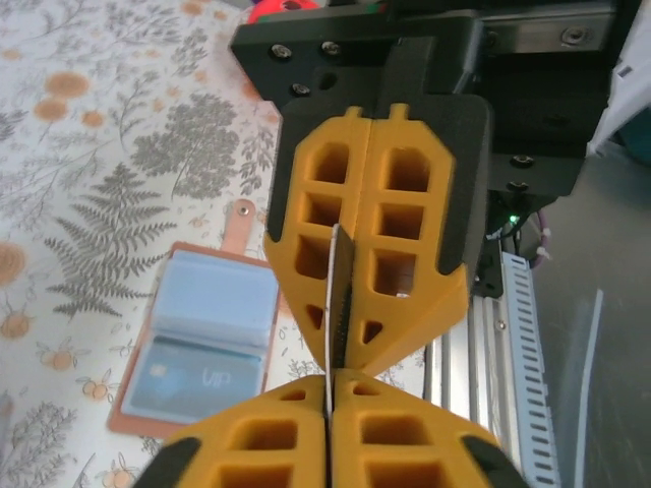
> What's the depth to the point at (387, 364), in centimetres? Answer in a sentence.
From the viewpoint of this photo, the point at (387, 364) is 10.3 cm away.
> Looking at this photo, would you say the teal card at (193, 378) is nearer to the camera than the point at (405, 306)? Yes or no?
No.
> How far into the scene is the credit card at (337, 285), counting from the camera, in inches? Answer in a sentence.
Seen from the camera, the credit card at (337, 285) lies at a depth of 3.4 in.
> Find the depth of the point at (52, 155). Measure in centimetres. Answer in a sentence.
From the lens, the point at (52, 155) is about 37.6 cm away.
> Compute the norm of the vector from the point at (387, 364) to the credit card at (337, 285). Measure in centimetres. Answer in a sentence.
As the crow flies, the point at (387, 364) to the credit card at (337, 285) is 3.1 cm.
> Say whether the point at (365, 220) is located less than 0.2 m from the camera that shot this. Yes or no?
Yes.
